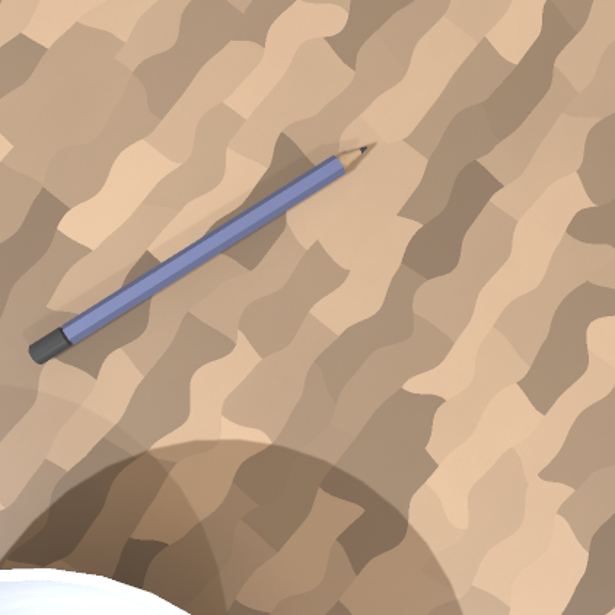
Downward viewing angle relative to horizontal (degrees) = 85
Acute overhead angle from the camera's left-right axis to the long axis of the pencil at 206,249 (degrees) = 33
